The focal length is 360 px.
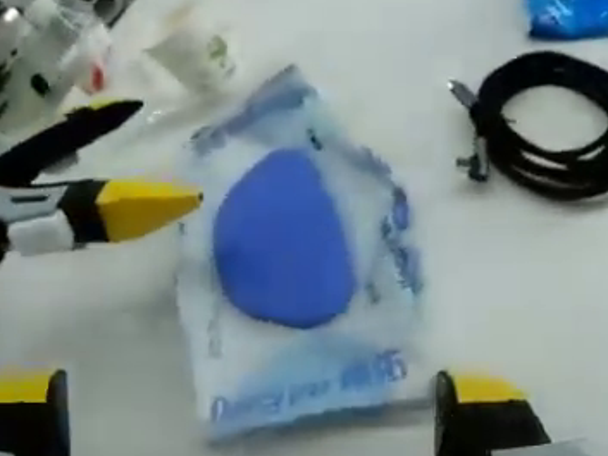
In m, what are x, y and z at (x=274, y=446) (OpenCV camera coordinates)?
(-0.010, 0.101, 0.147)

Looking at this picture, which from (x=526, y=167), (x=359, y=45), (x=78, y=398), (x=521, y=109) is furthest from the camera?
(x=359, y=45)

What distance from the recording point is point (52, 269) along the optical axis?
29.3 centimetres

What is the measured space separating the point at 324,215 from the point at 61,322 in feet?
0.779

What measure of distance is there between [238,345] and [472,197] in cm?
13.7

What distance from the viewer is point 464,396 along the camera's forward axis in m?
0.090

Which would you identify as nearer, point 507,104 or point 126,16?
point 507,104

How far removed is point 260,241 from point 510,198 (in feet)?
0.429

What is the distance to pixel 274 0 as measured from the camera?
0.366 metres

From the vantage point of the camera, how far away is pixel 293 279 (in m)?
0.173

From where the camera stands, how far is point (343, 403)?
12.7 centimetres

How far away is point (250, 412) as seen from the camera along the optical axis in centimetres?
14.3

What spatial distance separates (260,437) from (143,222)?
11.5cm

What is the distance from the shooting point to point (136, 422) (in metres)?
0.178

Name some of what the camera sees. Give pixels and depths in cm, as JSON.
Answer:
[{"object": "packet", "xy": [291, 258], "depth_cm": 18.0}]

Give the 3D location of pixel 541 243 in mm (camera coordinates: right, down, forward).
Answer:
(110, 8, 142)

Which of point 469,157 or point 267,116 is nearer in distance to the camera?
point 469,157

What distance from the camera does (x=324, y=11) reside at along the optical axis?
1.011 ft
